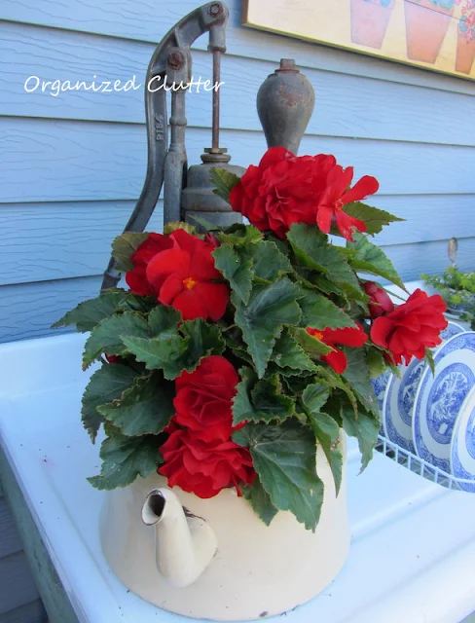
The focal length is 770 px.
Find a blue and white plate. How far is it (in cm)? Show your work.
Location: (406, 397)
Edge pixels: (388, 438), (449, 322)
Size in the image = sqrt((449 - 388)^2 + (438 - 322)^2) = 131 px
True size ≈ 21.6 cm
Depth = focal length * true size / size in the image = 770 * 21.6 / 131 = 127.0 cm
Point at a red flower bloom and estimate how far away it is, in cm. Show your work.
Location: (281, 190)
Edge pixels: (237, 211), (335, 161)
Size in the image = sqrt((335 - 237)^2 + (211 - 161)^2) = 110 px
True size ≈ 10.1 cm
Depth = focal length * true size / size in the image = 770 * 10.1 / 110 = 70.7 cm
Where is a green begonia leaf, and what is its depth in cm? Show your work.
Location: (286, 467)
Edge pixels: (262, 424), (317, 523)
Size in the image = sqrt((317 - 262)^2 + (523 - 424)^2) = 113 px
True size ≈ 9.7 cm
Depth = focal length * true size / size in the image = 770 * 9.7 / 113 = 66.1 cm
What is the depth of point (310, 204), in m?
0.698
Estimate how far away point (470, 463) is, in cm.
116.6
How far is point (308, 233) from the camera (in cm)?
70.4
